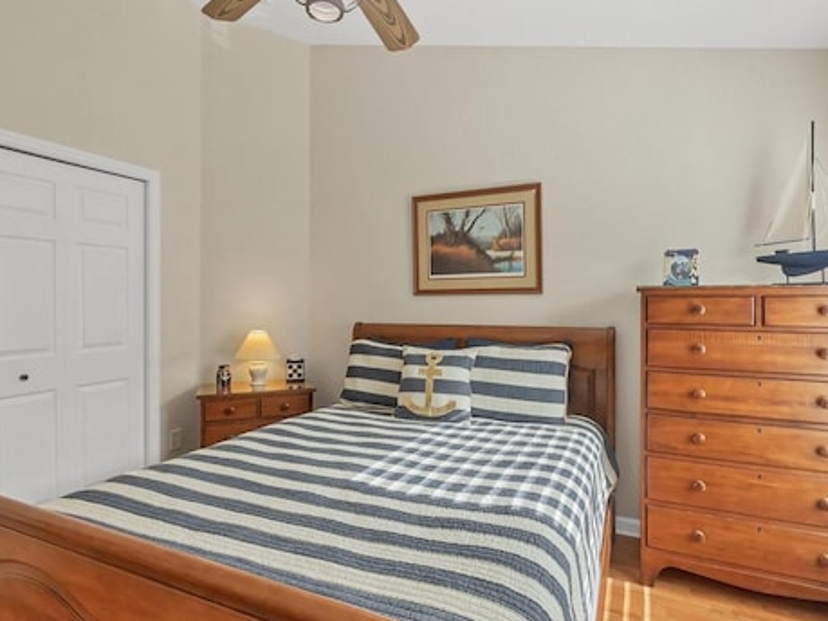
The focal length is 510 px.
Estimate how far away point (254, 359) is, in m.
3.236
